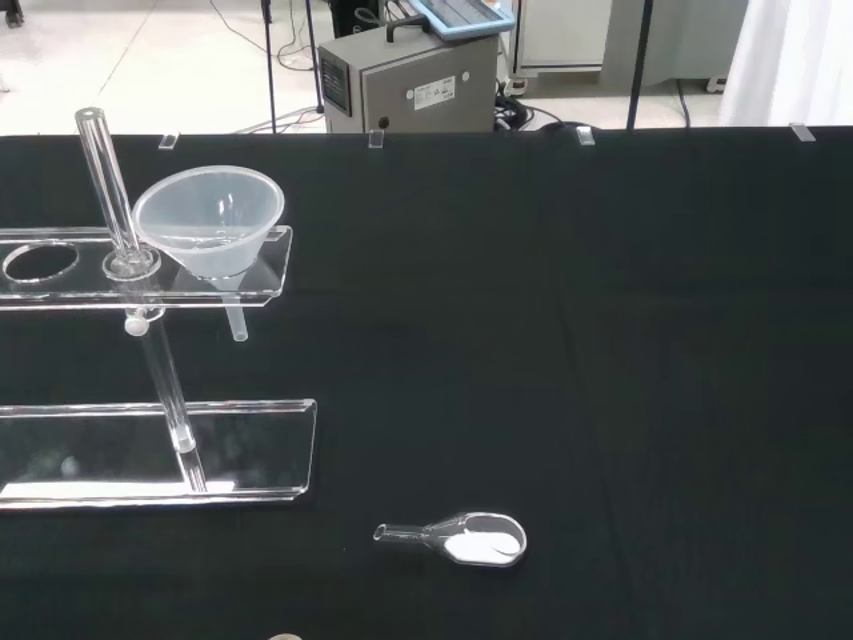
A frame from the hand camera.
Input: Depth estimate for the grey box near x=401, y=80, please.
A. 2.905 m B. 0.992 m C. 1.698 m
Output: C. 1.698 m
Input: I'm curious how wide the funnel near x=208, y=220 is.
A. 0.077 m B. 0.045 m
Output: A. 0.077 m
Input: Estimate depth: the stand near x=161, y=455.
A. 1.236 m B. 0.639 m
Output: B. 0.639 m
